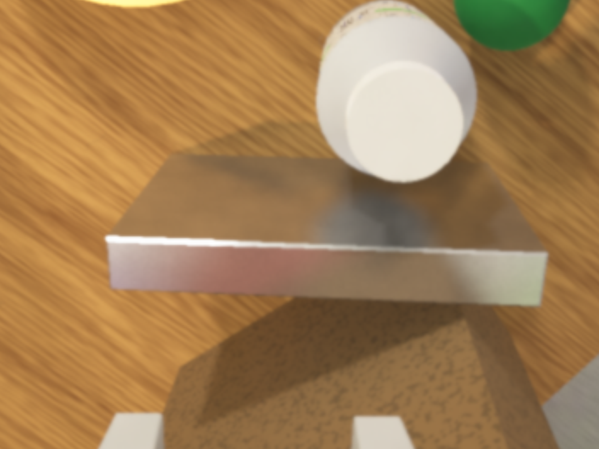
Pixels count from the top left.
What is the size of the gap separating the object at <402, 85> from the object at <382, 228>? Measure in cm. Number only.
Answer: 1.5
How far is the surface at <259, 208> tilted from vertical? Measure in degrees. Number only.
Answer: 0
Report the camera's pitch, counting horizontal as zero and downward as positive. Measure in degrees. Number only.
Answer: 70
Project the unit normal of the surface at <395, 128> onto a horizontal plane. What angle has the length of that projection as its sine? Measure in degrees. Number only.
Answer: 0
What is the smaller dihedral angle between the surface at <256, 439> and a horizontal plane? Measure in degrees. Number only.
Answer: 90
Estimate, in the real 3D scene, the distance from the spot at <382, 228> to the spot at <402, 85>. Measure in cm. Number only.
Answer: 5.6
